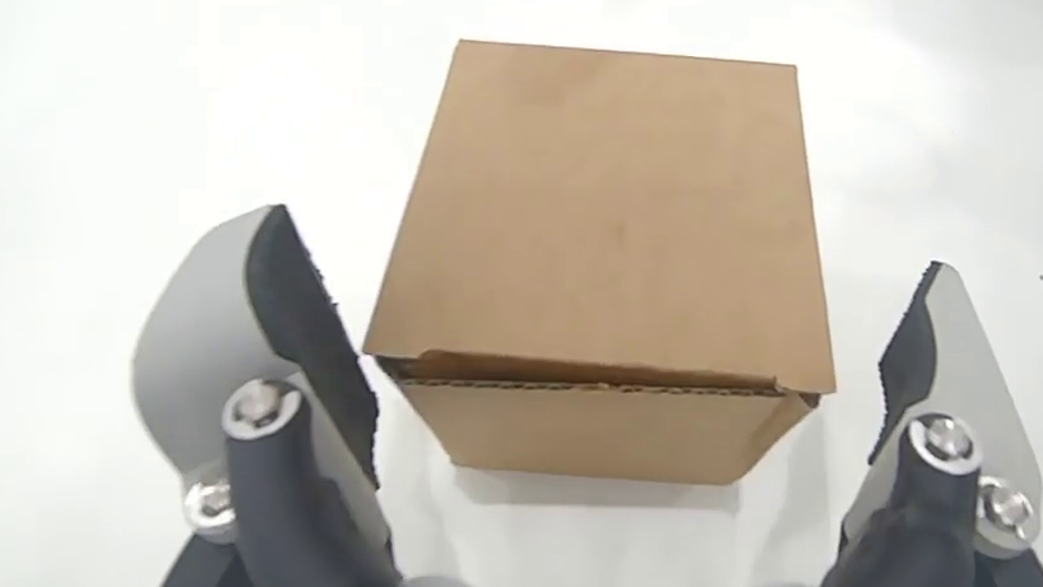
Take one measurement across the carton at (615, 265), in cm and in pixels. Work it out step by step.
Actual span ≈ 8.2 cm
Endpoints: (392, 248), (823, 281)
Span in the image = √((823 - 392)² + (281 - 248)²) = 432 px
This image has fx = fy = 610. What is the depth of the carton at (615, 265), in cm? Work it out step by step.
Distance = focal length × actual span / span in the image = 610 × 8.2 / 432 = 11.6 cm
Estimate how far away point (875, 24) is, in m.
0.28
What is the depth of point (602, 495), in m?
0.17
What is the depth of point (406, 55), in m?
0.26
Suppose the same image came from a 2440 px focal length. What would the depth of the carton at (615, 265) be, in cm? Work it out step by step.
Distance = focal length × actual span / span in the image = 2440 × 8.2 / 432 = 46.3 cm
